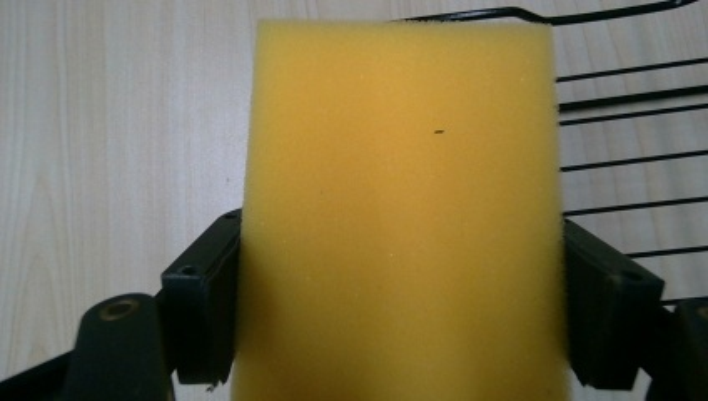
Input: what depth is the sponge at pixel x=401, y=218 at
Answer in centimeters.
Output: 7.4cm
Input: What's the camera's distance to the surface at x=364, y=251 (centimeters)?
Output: 7.4cm
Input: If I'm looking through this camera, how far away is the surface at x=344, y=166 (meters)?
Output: 0.074m
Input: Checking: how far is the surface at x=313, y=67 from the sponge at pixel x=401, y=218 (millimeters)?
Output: 35mm
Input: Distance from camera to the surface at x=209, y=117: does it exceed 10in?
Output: no
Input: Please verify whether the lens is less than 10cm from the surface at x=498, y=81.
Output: yes
